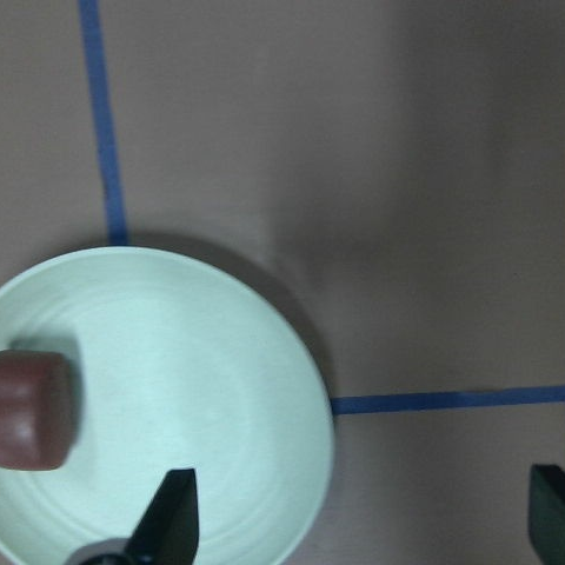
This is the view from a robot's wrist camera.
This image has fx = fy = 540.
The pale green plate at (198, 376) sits 158 millimetres from the gripper's fingertips.
